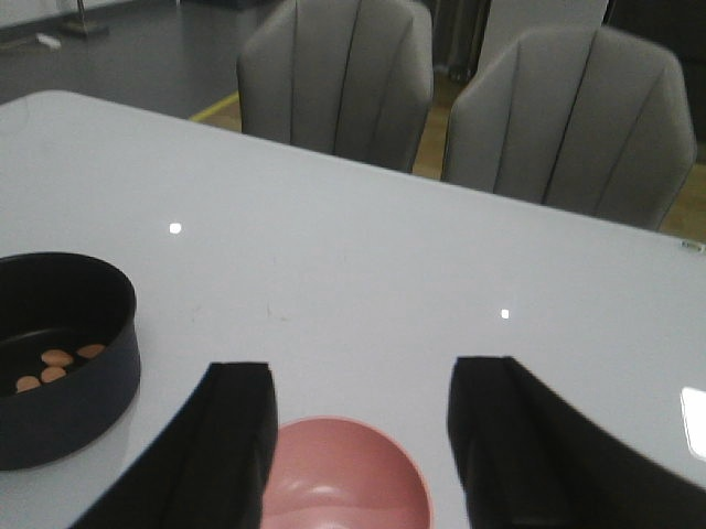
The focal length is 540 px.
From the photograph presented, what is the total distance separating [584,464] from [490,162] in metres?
1.196

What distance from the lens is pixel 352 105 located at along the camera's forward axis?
1345 millimetres

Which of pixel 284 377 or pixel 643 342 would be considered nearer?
pixel 284 377

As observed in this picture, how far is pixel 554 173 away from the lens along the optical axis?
1.228 meters

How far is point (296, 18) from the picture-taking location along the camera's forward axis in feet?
4.247

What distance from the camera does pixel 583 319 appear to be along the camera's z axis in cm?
61.6

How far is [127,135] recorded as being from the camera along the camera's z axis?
2.969ft

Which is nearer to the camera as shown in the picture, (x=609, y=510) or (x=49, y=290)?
(x=609, y=510)

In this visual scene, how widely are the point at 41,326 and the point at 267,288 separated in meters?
0.222

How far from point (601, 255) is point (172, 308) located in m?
0.545

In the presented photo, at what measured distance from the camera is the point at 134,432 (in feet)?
1.456

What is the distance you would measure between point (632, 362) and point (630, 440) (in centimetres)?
10.7

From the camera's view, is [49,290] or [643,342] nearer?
[49,290]

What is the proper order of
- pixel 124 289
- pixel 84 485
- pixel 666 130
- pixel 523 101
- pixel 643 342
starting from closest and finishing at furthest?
pixel 84 485 → pixel 124 289 → pixel 643 342 → pixel 666 130 → pixel 523 101

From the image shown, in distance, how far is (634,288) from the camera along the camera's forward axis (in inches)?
26.43

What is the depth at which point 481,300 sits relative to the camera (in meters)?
0.627

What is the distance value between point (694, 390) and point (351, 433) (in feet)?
1.194

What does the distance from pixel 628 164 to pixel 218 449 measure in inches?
47.44

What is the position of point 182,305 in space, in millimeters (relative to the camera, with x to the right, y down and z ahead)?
(-177, 57, 575)

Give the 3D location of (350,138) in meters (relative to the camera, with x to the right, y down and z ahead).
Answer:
(0.001, -0.289, 1.378)

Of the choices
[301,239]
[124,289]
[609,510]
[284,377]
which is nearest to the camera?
[609,510]

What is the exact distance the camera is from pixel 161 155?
85.4 centimetres

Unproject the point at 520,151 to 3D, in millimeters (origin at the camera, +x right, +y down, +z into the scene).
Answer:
(380, -224, 1216)
